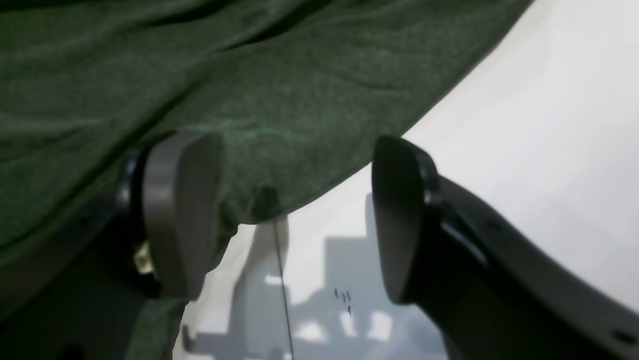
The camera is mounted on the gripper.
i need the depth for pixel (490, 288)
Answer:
2.7 in
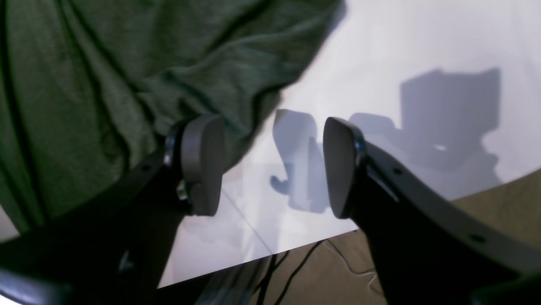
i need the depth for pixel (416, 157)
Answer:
6.1 in
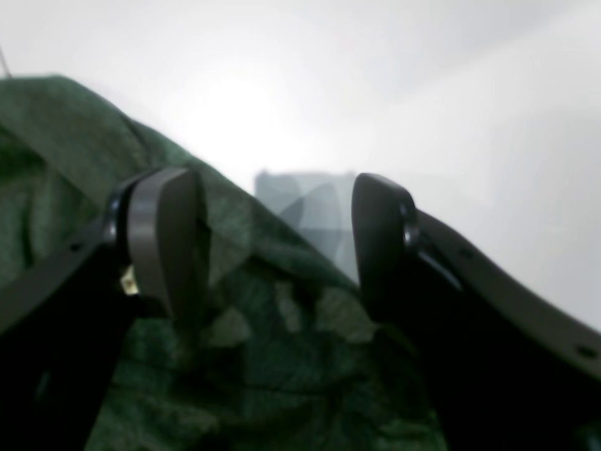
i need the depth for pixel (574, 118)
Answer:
5.0 in
